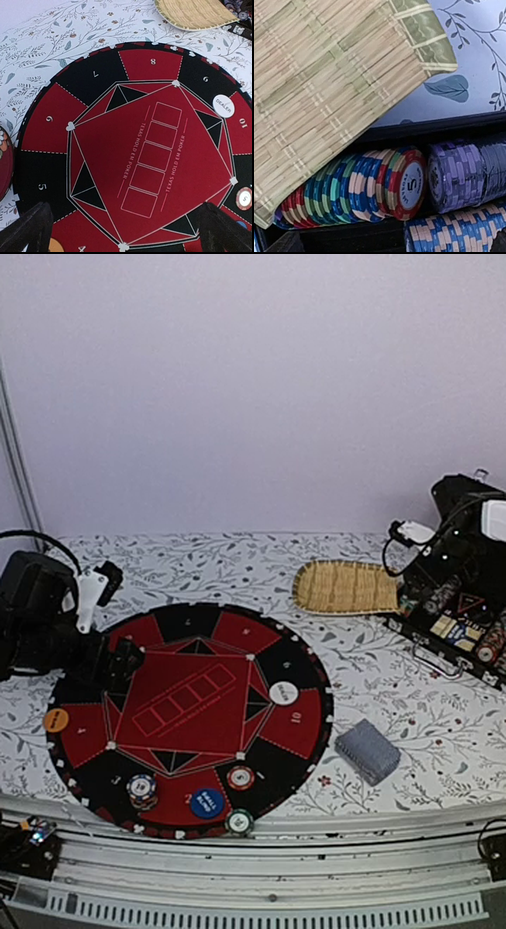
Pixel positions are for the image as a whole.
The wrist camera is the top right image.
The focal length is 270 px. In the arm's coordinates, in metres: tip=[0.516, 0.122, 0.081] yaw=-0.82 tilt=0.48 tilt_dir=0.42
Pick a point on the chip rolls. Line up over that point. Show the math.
Chip rolls: at (355, 189)
Where the gripper would land: (387, 213)
Gap right in the image ≈ -0.015 m
Gap up in the image ≈ 0.014 m
Image right, in the arm's axes = (cos(yaw), sin(yaw)) = (cos(-0.82), sin(-0.82)) = (0.682, -0.731)
Image up, in the arm's axes = (-sin(yaw), cos(yaw)) = (0.731, 0.682)
Move = gap right * image right + gap up * image up = -0.015 * (0.682, -0.731) + 0.014 * (0.731, 0.682) = (0.000, 0.021) m
Goal = tip + move = (0.516, 0.122) + (0.000, 0.021) = (0.516, 0.143) m
Distance to move = sqrt(0.000^2 + 0.021^2) = 0.021 m
Lined up before the move (within 0.02 m)? 0.021 >= 0.02, so no
